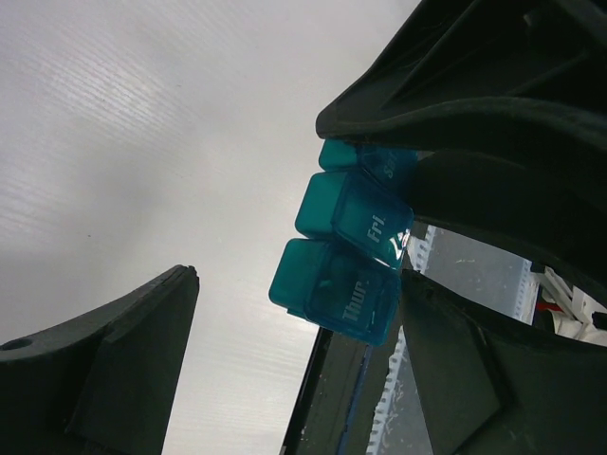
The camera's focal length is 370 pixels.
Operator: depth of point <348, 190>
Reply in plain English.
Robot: From where the picture was taken, point <348, 190> is about 134 millimetres away.
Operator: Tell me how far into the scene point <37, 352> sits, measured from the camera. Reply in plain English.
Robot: Point <37, 352> appears at a camera distance of 65 millimetres.
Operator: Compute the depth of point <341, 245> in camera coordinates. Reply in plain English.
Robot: The estimated depth of point <341, 245> from the camera is 134 millimetres.
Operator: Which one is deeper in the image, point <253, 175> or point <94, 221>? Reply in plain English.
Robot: Comparing point <253, 175> and point <94, 221>, the more distant object is point <253, 175>.
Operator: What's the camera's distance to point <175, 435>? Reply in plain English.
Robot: Point <175, 435> is at a depth of 242 millimetres.
